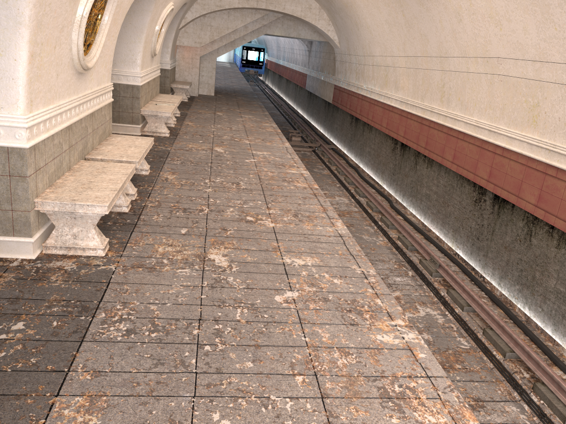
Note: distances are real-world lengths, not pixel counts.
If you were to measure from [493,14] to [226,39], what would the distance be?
473 inches

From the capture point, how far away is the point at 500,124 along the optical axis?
280 inches

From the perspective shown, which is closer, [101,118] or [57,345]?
[57,345]

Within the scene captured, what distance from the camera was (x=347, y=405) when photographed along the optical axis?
9.51 ft

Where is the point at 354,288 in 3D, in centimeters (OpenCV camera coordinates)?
(64, 68, 438)

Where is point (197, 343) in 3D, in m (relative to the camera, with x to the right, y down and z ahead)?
(-0.58, 0.89, 3.33)

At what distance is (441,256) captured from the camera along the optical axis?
322 inches

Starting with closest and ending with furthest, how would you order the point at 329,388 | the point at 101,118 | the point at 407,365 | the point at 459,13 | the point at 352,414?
the point at 352,414 → the point at 329,388 → the point at 407,365 → the point at 101,118 → the point at 459,13

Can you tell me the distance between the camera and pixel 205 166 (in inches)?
315

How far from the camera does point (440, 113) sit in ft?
29.5

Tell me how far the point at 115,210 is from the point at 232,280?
2.05m

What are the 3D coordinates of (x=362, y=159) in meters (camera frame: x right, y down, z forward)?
(2.25, -1.48, 13.92)

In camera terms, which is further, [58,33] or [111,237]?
[111,237]

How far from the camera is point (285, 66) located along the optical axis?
30.3 metres

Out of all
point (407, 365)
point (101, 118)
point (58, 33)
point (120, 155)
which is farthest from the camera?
point (101, 118)

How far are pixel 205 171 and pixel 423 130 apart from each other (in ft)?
15.1

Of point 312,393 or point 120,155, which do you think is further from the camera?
point 120,155

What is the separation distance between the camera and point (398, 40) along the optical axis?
1066cm

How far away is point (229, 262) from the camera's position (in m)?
4.60

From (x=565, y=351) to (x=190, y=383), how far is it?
4.68 metres

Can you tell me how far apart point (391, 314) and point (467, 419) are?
3.88 ft

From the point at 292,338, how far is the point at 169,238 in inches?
80.0

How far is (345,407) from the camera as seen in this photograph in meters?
2.88
